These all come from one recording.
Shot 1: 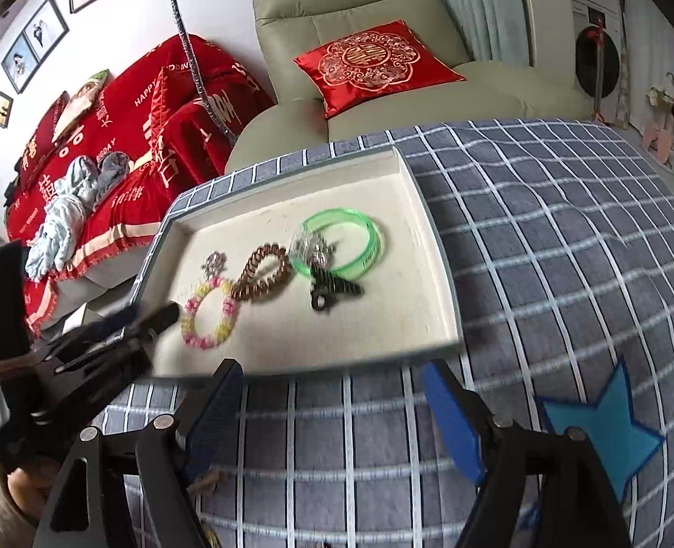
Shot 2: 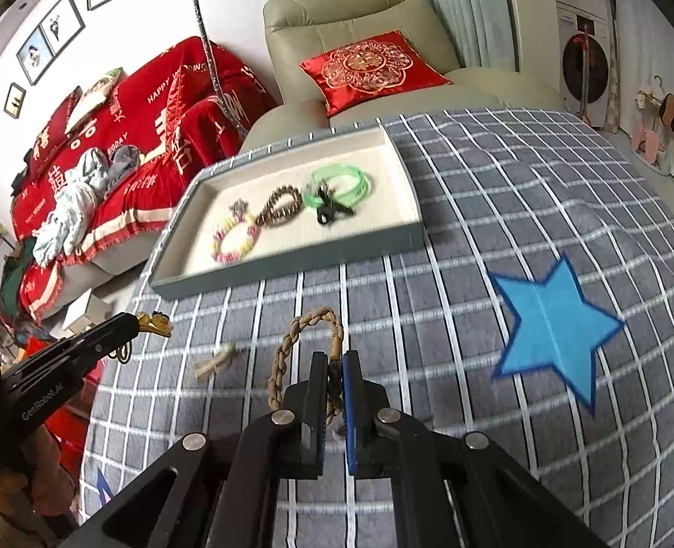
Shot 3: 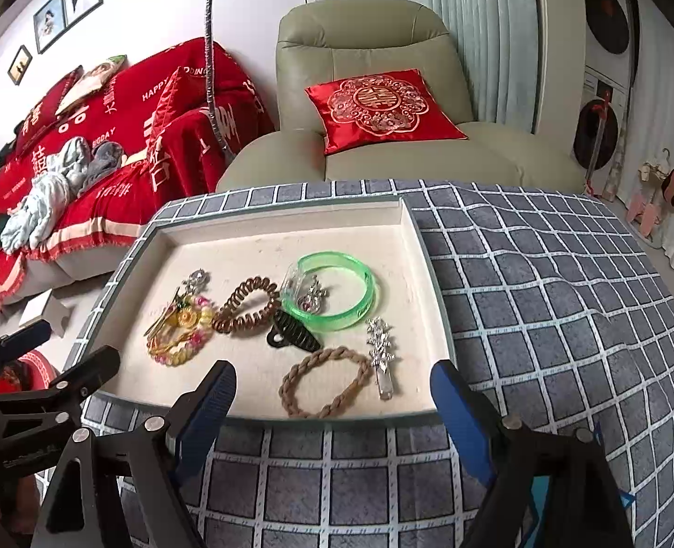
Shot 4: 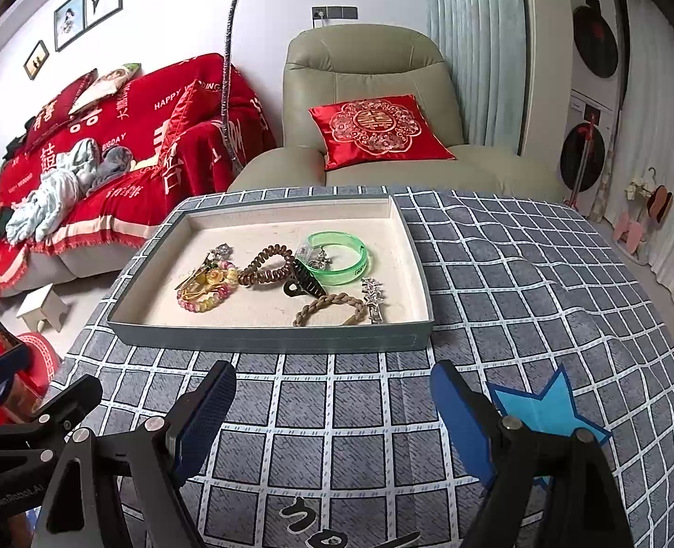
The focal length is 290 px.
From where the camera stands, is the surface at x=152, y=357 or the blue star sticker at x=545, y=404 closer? blue star sticker at x=545, y=404
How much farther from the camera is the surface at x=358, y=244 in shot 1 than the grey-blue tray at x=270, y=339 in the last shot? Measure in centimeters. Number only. 3.7
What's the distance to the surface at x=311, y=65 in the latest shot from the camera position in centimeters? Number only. 98.7
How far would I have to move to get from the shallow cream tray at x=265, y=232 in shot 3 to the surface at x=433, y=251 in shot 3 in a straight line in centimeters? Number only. 17.6
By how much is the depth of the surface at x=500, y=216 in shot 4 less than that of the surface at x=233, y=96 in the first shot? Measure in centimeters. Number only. 58.6
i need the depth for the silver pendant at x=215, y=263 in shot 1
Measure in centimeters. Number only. 27.5
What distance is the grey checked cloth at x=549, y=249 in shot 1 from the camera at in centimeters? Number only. 18.6
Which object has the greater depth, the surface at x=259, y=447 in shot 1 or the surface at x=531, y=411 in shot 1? surface at x=259, y=447 in shot 1
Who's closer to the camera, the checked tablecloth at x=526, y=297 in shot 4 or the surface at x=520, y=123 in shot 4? checked tablecloth at x=526, y=297 in shot 4
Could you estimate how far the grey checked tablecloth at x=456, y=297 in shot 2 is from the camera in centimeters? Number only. 20.4
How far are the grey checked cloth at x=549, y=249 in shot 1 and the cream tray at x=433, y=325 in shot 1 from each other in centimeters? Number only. 12.2
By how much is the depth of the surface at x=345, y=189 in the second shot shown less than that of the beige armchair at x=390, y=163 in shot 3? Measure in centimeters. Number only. 30.6
